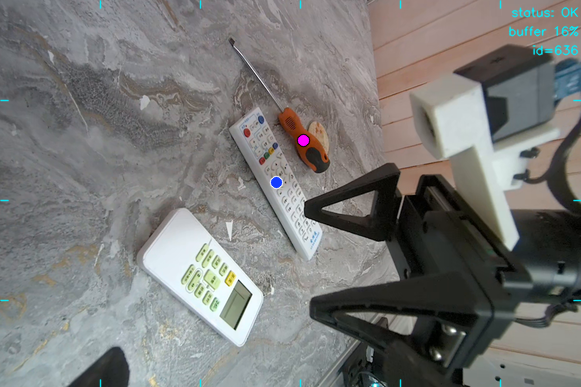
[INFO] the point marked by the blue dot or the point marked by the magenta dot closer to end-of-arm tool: point marked by the blue dot
